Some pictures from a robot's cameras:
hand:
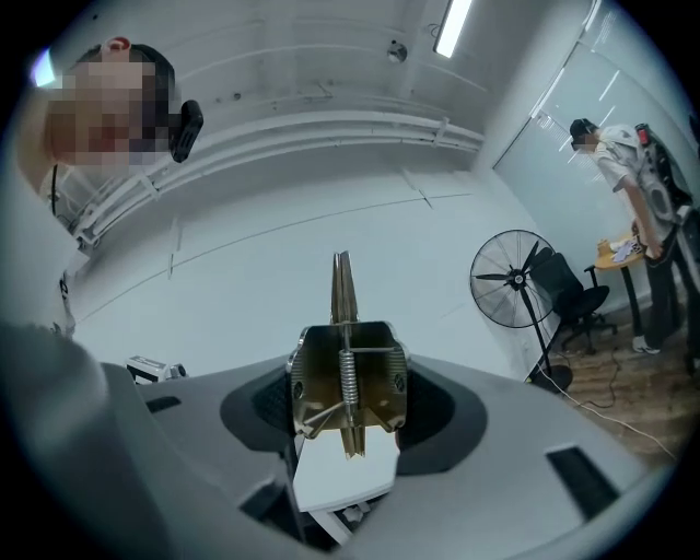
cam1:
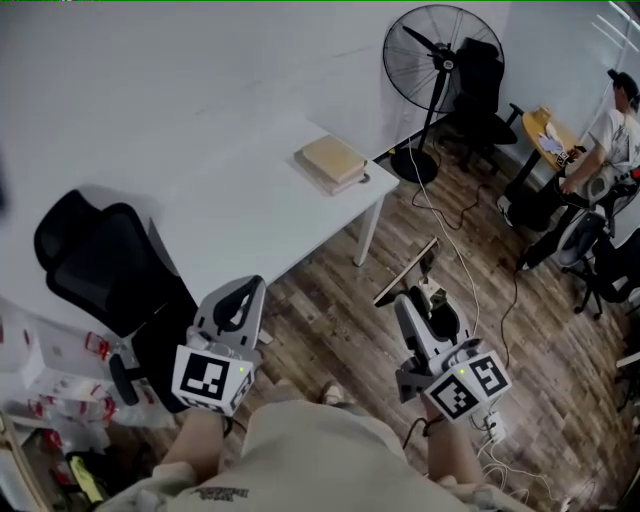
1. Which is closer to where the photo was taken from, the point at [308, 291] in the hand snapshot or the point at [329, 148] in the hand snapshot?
point at [308, 291] in the hand snapshot
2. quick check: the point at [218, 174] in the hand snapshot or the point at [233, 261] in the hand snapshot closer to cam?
point at [233, 261] in the hand snapshot
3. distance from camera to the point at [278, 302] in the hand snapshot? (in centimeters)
103.3
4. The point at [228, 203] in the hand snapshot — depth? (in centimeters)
131.3
